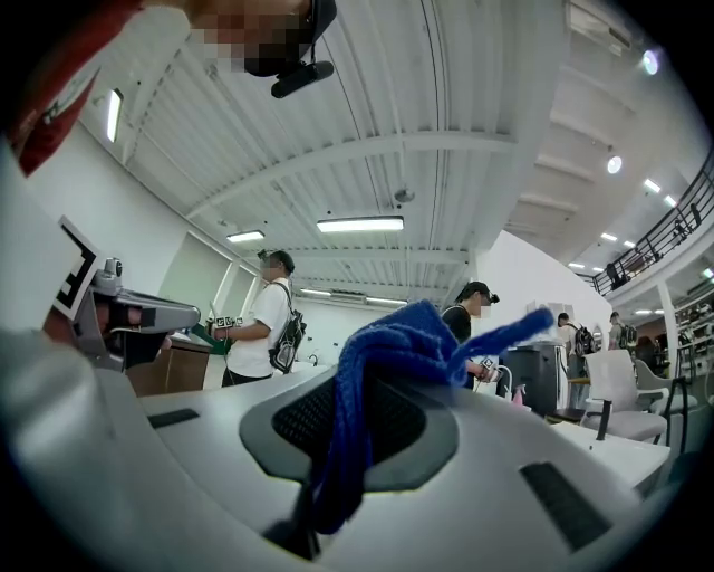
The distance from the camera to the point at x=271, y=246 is 12 feet.
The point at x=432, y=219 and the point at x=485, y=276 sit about 4 feet from each other.
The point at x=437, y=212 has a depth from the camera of 7 feet.
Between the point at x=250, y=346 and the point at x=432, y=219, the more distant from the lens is the point at x=432, y=219.
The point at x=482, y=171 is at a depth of 4 feet.
